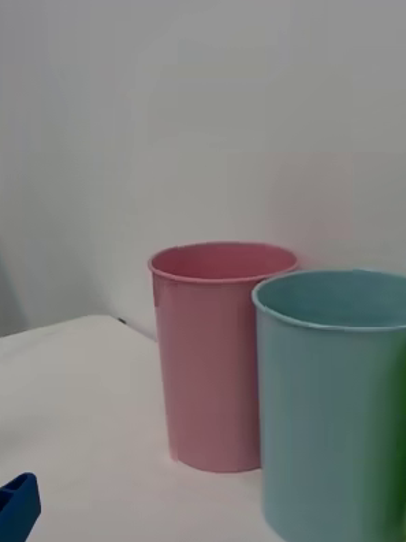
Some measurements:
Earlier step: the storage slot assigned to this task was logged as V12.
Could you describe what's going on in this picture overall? Two open containers, one pink and one light blue, stand on a white surface in front of a plain pale wall. A blurry green shape shows at the right edge, and part of a dark blue object pokes in at the lower left.
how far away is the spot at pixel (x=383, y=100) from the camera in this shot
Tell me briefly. Roughly 50.0 cm from the viewpoint.
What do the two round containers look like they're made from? They look like they are made of smooth, coloured plastic.
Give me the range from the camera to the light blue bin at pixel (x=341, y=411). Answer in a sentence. It's 40.0 cm away.
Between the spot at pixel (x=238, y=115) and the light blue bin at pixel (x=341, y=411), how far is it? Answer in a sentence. I get 39.8 cm.
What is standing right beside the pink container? A light blue container
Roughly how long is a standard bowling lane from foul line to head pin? About 18 metres (60 feet)
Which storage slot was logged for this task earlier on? The storage slot logged earlier was V12.
